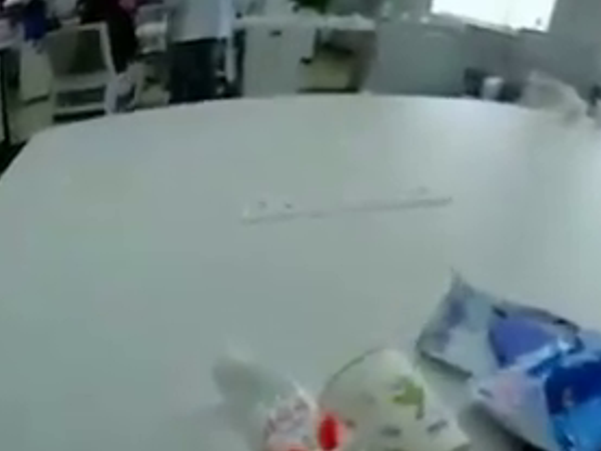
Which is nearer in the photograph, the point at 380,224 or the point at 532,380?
the point at 532,380

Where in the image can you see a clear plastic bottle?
[300,445]

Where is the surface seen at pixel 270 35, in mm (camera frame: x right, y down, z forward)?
(-289, -1284, 2977)

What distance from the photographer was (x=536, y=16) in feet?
9.665

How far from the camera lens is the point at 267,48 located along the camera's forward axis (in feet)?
9.876

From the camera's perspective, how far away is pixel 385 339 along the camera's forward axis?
38.0 cm

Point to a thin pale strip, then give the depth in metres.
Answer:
[348,204], 0.600 metres

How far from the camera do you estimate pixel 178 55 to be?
8.735 feet

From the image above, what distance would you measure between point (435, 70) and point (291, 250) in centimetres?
196.8

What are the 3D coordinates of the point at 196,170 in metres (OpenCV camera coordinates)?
(-0.163, -0.088, 0.697)

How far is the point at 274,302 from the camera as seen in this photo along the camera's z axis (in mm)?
426

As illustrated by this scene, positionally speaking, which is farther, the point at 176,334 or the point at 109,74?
the point at 109,74

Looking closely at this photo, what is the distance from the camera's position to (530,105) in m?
1.948

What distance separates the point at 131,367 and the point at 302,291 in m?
0.177

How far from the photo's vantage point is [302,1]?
341.9cm

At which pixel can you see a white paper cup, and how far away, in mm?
[402,406], 246 mm

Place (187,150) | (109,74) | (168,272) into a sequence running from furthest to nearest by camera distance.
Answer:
1. (109,74)
2. (187,150)
3. (168,272)

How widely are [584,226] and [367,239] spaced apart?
0.344 meters

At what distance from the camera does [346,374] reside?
267 mm

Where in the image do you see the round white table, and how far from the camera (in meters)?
[109,287], 0.451 meters

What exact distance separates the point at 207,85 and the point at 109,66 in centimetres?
66.7
